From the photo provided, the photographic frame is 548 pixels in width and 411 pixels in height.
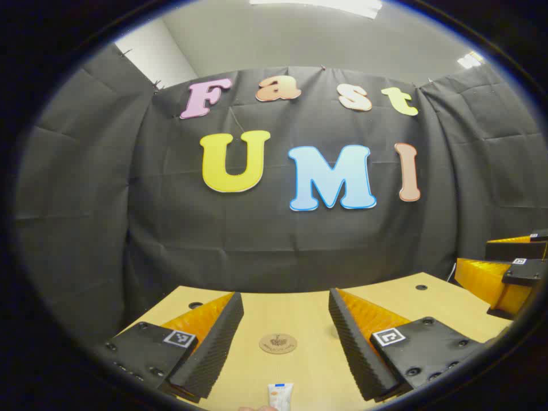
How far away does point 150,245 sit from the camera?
822 mm

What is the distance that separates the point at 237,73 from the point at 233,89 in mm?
194

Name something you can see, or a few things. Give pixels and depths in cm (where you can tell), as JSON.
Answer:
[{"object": "light wooden table", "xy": [310, 311], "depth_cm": 50.9}, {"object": "white toothpaste tube", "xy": [279, 396]}, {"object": "round brown coaster", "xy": [278, 343], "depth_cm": 33.6}, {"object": "grey ceiling", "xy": [314, 40]}]

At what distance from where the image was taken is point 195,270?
0.80m

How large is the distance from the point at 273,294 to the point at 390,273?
0.63 meters

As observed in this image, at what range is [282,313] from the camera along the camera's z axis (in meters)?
0.51

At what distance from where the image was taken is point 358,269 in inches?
30.50

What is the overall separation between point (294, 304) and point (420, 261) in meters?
0.80

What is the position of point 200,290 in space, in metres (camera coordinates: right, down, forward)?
(-0.331, 0.423, 0.686)

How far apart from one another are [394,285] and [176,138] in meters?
1.36

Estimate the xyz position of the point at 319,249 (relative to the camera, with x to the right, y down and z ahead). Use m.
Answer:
(0.206, 0.226, 0.793)

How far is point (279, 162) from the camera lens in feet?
2.73

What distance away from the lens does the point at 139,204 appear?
84.4 centimetres

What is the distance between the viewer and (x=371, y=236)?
30.93 inches

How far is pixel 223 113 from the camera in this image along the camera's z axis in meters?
0.87
